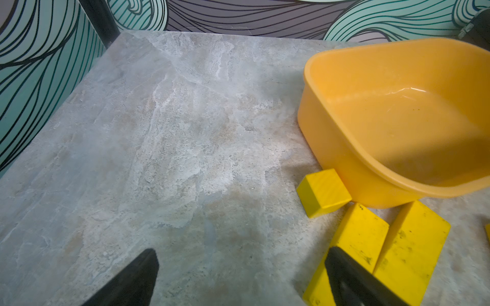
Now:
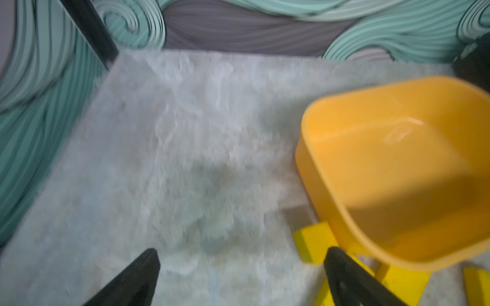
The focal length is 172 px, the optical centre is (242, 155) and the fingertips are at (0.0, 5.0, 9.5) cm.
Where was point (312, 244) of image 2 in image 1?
[318, 189]
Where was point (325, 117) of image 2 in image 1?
[329, 72]
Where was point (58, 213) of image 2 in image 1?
[43, 166]
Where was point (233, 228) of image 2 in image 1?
[232, 183]
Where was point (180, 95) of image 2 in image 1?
[179, 66]
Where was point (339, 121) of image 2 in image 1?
[343, 81]
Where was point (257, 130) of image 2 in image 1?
[258, 97]
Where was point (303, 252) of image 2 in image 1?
[309, 198]
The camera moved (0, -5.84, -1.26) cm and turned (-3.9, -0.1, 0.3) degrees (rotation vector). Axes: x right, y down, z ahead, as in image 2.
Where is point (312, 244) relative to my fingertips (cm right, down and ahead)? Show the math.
Same point in image 1: (318, 189)
Lens distortion: small
Corrected for the turn = (318, 189) rotated by (3.9, 0.1, -0.3) degrees = (318, 177)
Shift in y = 177 - 244 = -67 px
Pixels from centre = 177 - 155 = 22 px
Depth = (focal length * move down - pixels from centre * move ahead) / shift = (172 * (-5.84) - 22 * (-1.26)) / (-67) = (-1004.48 - (-27.72)) / (-67) = -976.76 / (-67) = 14.6 cm
Right of the camera ~ 5.9 cm
Down from the camera ~ 7.1 cm
From the fingertips = (right, down, depth) - fingertips = (5.9, 7.1, 14.6) - (0.0, 5.0, 9.5) = (5.9, 2.1, 5.1) cm
Between the fingers? no
